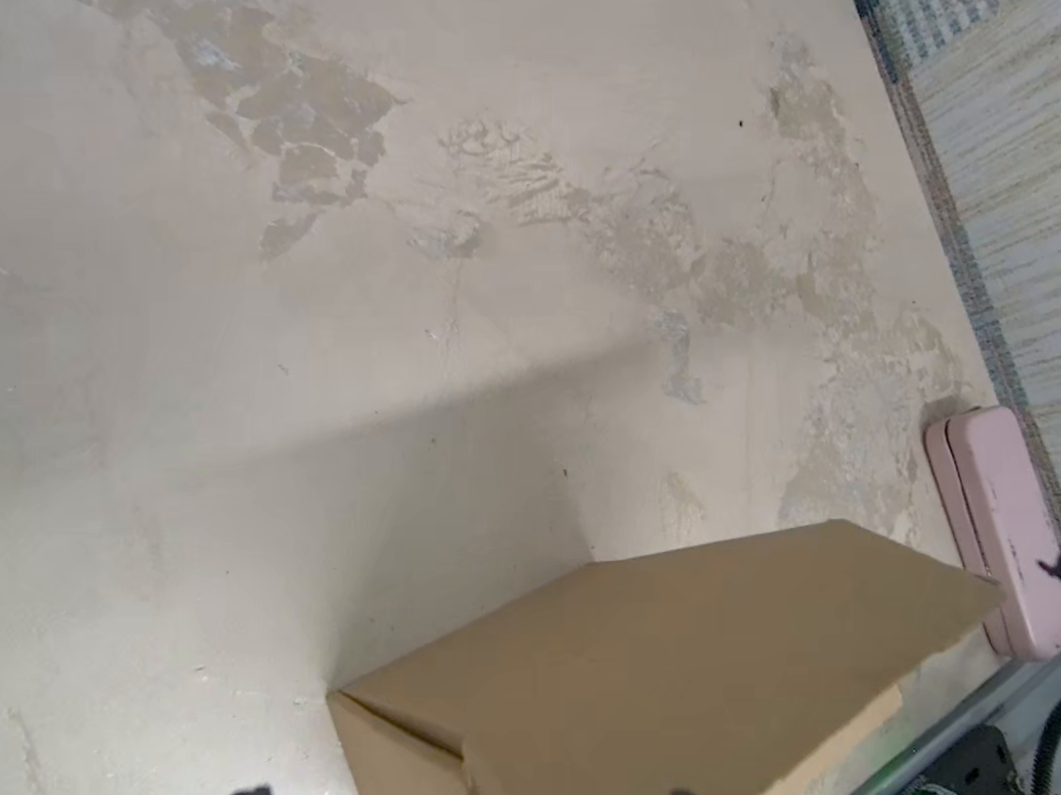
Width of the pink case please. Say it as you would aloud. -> seven centimetres
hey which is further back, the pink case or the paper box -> the pink case
